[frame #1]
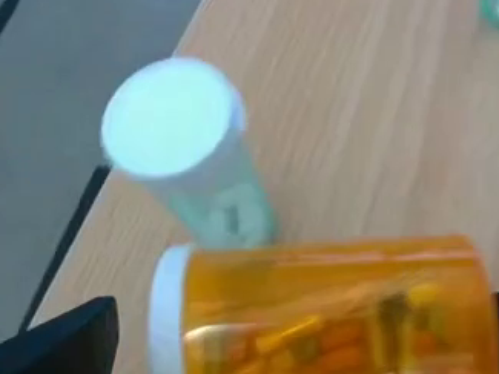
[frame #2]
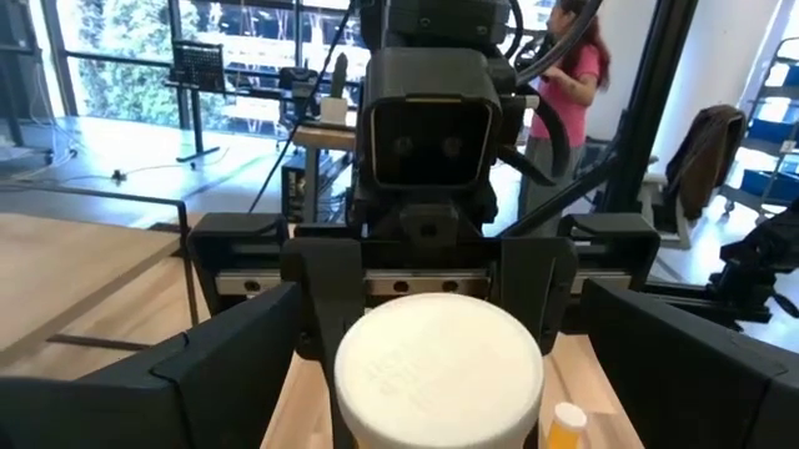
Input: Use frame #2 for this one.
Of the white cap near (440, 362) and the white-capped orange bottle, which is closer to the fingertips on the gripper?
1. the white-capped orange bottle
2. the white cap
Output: 2
